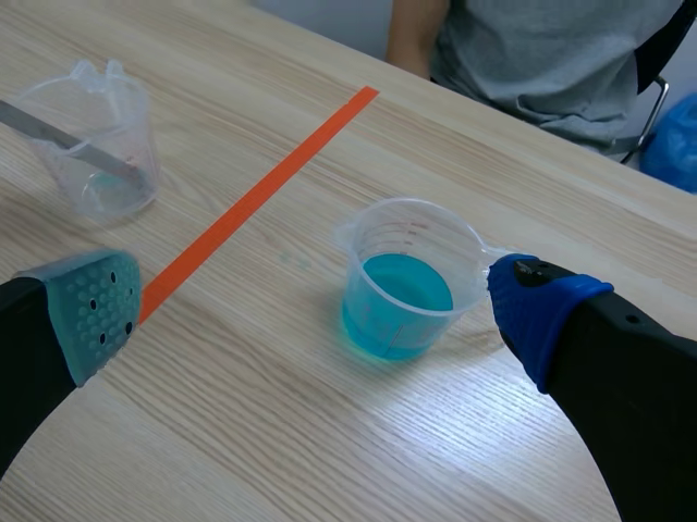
- Find the true width of the cup at (419, 263). No need to be exact. Reply in plain English.
- 110 mm, roughly.
- Depth estimate for the cup at (419, 263), please. No need to be exact. Reply in plain English.
- It's roughly 324 mm from the lens.
